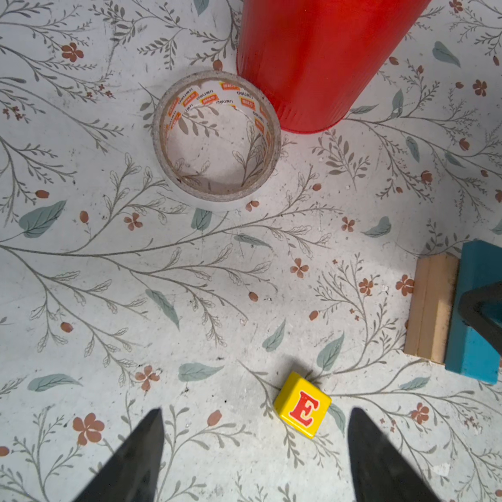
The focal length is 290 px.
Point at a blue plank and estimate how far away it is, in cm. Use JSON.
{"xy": [472, 359], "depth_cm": 19.8}
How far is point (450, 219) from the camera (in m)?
0.26
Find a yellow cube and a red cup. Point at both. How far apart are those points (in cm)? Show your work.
Yellow cube: pixel (302, 404), depth ≈ 20.0 cm
Red cup: pixel (313, 49), depth ≈ 16.5 cm
Offset in the image plane ≈ 20.4 cm
Depth offset = 20.0 - 16.5 = 3.5 cm
Total distance = sqrt(offset in the image plane^2 + depth offset^2) = sqrt(20.4^2 + 3.5^2) = 20.7 cm
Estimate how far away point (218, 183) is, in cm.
22.6
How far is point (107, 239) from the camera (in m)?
0.21
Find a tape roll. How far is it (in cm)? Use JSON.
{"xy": [215, 128], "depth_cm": 23.0}
